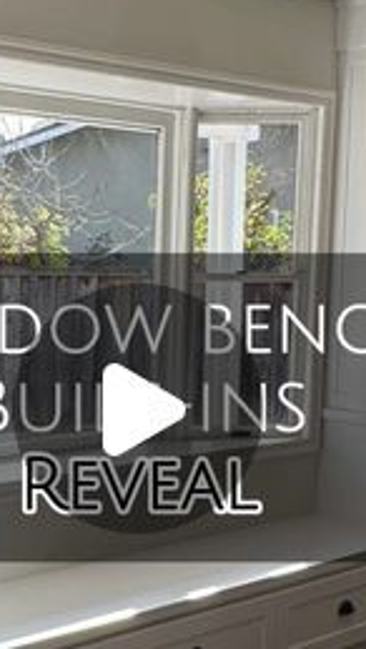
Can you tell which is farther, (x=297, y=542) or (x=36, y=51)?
(x=297, y=542)

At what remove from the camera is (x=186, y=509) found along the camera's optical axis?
3836mm

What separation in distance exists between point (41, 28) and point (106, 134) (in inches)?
24.3

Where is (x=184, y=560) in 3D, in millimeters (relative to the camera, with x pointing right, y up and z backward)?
(4, -849, -3536)

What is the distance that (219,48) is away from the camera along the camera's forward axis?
12.1ft

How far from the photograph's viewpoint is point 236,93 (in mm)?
3750

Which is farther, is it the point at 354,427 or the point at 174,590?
the point at 354,427

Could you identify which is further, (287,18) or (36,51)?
(287,18)

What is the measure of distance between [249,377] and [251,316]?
25cm

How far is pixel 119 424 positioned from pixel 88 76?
4.14 feet

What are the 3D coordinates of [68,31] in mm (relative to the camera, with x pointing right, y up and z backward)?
(-366, 928, -3253)

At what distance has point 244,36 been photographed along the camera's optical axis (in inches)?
149

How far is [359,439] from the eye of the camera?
4.07m

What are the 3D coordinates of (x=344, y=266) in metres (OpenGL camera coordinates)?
(0.65, 0.23, -4.11)

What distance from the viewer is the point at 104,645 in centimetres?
286

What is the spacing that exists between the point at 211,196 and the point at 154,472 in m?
1.12

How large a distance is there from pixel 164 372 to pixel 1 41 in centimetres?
143

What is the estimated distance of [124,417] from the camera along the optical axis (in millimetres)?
3772

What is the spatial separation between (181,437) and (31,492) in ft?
2.53

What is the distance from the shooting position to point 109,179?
12.3ft

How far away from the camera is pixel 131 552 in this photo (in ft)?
11.8
